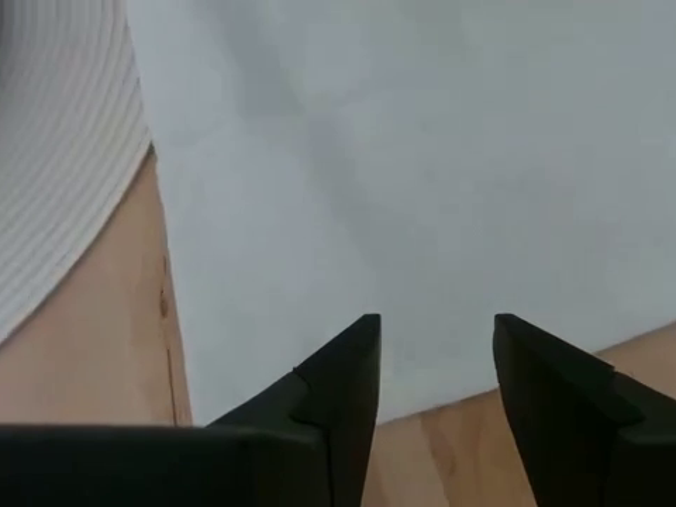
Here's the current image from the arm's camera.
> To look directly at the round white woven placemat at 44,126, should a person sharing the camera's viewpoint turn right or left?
left
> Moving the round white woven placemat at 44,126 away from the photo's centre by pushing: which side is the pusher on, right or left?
right
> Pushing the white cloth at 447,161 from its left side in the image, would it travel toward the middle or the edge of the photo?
the edge
